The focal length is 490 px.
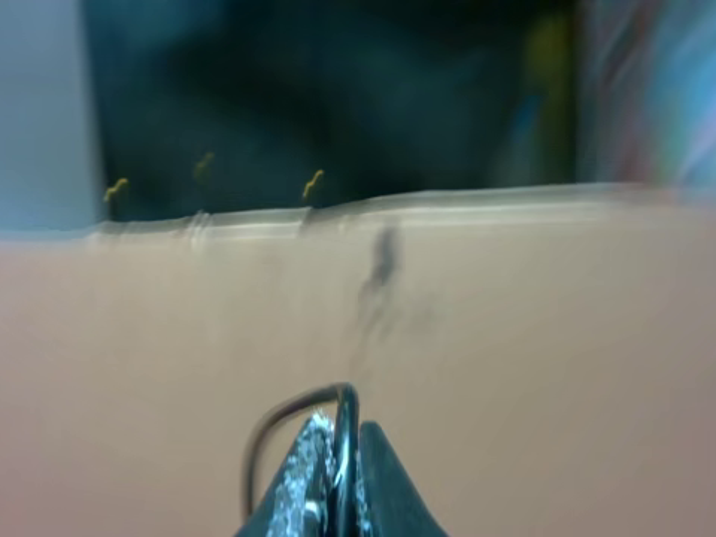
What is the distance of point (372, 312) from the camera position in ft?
1.95

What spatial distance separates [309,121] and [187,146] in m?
0.75

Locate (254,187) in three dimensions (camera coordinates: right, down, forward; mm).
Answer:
(-610, -478, 2841)

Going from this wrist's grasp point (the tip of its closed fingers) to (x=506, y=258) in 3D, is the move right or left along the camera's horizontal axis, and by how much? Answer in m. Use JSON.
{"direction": "right", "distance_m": 0.170}

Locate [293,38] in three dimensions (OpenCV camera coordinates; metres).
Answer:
(-0.366, -1.298, 2.706)

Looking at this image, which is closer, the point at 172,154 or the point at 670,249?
the point at 670,249

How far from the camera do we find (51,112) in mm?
2651

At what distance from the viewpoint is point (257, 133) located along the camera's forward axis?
280.1cm

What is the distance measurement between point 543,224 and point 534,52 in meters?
2.34

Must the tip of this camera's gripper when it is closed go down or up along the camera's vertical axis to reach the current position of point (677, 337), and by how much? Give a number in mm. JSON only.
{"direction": "down", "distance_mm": 41}

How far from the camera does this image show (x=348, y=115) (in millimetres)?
2718

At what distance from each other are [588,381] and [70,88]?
3.01 metres

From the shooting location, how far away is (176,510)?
2.252 feet

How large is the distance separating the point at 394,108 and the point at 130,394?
7.628 feet

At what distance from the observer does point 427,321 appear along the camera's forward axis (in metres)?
0.58

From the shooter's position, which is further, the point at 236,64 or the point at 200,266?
the point at 236,64

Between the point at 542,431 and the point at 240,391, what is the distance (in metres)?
0.38

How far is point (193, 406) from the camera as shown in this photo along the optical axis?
661mm

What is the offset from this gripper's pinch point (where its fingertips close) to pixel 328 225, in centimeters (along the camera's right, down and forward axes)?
(-3.5, -8.7, 49.9)

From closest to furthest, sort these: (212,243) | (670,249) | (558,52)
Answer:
(670,249) → (212,243) → (558,52)

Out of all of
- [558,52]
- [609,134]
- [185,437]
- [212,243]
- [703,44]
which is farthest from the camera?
[558,52]

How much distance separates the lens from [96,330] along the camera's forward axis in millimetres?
680

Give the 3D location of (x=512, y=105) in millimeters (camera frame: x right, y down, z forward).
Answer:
(824, -873, 2581)

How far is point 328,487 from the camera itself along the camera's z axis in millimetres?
68

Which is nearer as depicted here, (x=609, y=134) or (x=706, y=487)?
(x=706, y=487)

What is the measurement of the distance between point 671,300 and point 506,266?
0.580 feet

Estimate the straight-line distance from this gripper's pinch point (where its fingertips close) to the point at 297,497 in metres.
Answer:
0.03
